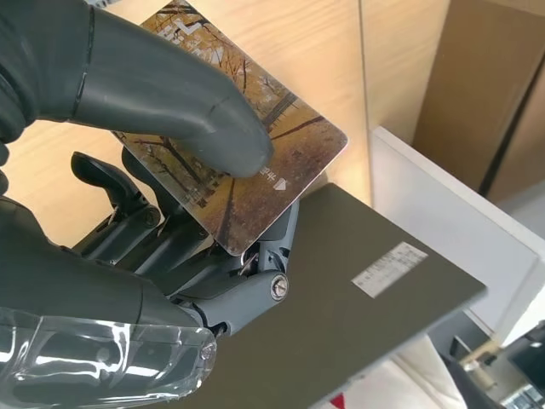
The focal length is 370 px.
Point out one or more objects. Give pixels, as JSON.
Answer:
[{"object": "ID card", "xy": [238, 183]}]

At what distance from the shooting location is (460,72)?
1.406 feet

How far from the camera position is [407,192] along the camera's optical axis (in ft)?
1.547

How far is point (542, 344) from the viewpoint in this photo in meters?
2.266

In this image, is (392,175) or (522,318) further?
(392,175)

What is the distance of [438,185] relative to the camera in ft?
1.316

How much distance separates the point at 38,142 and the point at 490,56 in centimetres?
44.6

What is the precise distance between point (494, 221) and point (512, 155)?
14.6 cm

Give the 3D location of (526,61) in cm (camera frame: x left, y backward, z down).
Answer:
(-24.6, -36.4, -13.8)

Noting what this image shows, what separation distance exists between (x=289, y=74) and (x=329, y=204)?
162 millimetres

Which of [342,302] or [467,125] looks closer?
[342,302]

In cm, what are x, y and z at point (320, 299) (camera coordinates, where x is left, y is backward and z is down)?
(-4.3, -33.0, 8.6)

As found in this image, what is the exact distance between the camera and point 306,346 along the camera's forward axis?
0.297m

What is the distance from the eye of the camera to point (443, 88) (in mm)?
457

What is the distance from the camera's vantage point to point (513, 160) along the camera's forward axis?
1.479ft

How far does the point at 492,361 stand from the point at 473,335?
0.249 meters

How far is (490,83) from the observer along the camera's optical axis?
404 mm

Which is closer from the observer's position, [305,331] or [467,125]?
[305,331]
